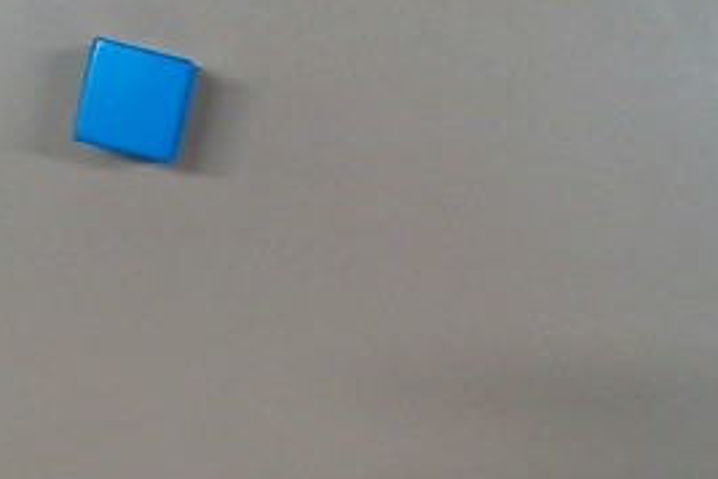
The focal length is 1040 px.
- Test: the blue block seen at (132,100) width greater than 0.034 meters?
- Yep
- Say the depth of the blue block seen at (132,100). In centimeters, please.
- About 49.4 centimeters from the camera.
